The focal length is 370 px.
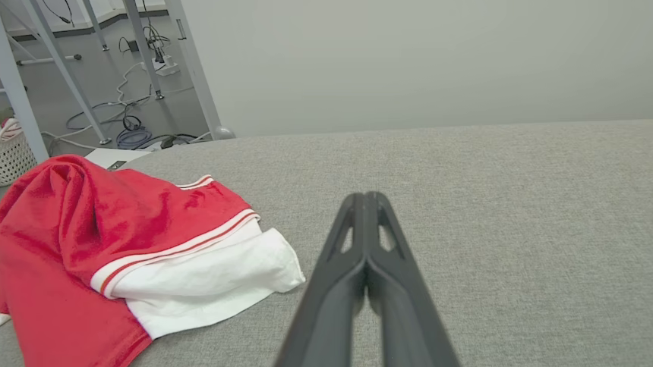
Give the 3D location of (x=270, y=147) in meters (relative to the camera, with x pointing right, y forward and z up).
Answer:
(-0.067, 0.457, 0.044)

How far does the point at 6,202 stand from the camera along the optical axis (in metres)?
0.305

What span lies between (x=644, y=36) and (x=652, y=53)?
36 mm

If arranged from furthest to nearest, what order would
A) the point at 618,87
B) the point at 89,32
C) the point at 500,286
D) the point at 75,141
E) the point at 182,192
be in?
1. the point at 89,32
2. the point at 75,141
3. the point at 618,87
4. the point at 182,192
5. the point at 500,286

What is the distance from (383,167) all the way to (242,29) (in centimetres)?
40.5

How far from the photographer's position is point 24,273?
0.872ft

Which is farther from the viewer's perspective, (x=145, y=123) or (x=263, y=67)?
(x=145, y=123)

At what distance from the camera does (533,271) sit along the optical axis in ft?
0.829

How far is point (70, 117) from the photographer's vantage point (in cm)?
153.1

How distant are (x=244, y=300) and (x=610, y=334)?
238 mm

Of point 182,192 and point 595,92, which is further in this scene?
point 595,92

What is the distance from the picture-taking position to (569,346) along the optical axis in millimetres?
211

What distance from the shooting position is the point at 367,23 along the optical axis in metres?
0.586

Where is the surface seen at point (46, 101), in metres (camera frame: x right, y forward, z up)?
(-1.282, 1.739, 0.376)

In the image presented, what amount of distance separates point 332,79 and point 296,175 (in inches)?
12.72

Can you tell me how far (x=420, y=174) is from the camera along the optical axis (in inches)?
14.15

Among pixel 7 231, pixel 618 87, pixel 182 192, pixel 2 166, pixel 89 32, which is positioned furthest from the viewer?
pixel 89 32

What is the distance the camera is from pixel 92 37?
262.0 cm

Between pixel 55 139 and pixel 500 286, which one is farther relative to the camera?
pixel 55 139

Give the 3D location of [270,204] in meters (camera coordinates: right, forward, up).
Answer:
(-0.052, 0.354, -0.020)

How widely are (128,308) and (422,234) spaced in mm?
221

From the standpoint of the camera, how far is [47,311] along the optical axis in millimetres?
249
